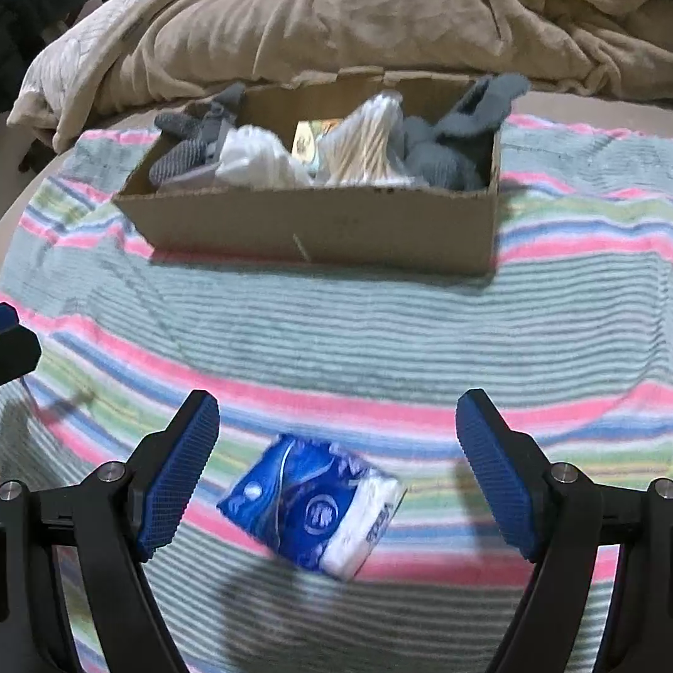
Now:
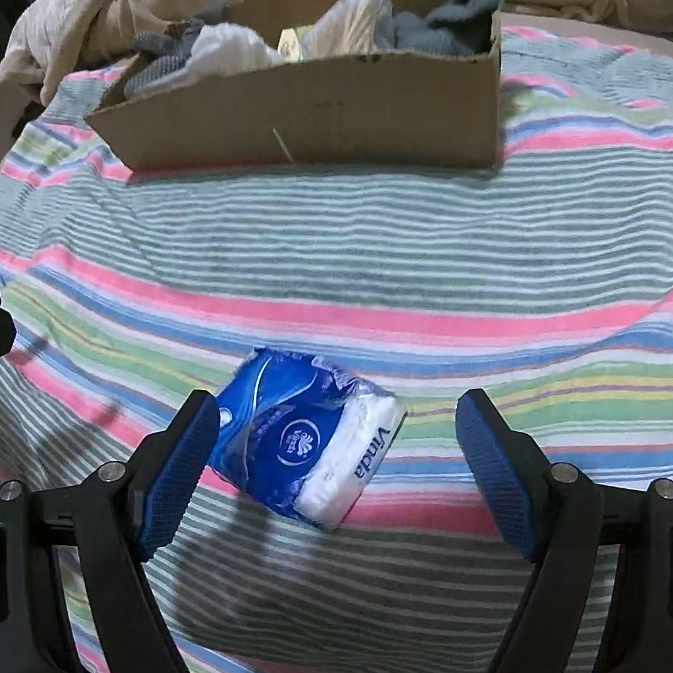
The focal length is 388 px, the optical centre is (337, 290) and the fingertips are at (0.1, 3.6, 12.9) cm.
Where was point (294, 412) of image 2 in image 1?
[316, 490]
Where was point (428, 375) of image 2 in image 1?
[425, 458]
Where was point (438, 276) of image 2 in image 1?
[437, 377]
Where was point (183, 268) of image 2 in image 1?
[209, 355]
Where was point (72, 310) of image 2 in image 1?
[102, 381]
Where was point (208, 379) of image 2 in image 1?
[236, 455]
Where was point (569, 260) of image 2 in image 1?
[547, 362]
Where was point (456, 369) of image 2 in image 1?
[449, 453]
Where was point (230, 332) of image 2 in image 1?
[255, 416]
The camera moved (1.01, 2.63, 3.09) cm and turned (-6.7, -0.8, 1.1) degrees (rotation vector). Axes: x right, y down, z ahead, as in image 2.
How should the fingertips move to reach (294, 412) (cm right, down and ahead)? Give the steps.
Same point in image 1: (316, 490)
Lens distortion: large, but it has little effect on this depth
With the camera's turn undone = (316, 490) rotated by (6.7, 0.8, -1.1) degrees = (326, 436)
Shift in x = 326 - 294 = 32 px
Pixels from centre = 326 - 337 = -11 px
Depth = (focal length * move right - pixels from centre * move ahead) / shift = (388 * 1.01 - (-11) * 3.09) / 32 = (391.88 - (-33.99)) / 32 = 425.87 / 32 = 13.3 cm
Right of the camera ~ -1.6 cm
Down from the camera ~ 4.4 cm
Offset = (right, down, depth) - fingertips = (-1.6, 4.4, 13.3) - (0.1, 3.6, 12.9) = (-1.7, 0.8, 0.4) cm
Would closing now pinch that exact spot? yes
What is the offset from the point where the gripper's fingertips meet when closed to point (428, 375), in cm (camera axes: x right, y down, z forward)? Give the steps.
Same point in image 1: (425, 458)
Lens distortion: too large to triangulate
Depth ~ 14.7 cm
Right of the camera ~ 3.6 cm
Down from the camera ~ 3.3 cm
Offset = (right, down, depth) - fingertips = (3.6, 3.3, 14.7) - (0.1, 3.6, 12.9) = (3.5, -0.3, 1.8) cm
Would closing now pinch that exact spot? no
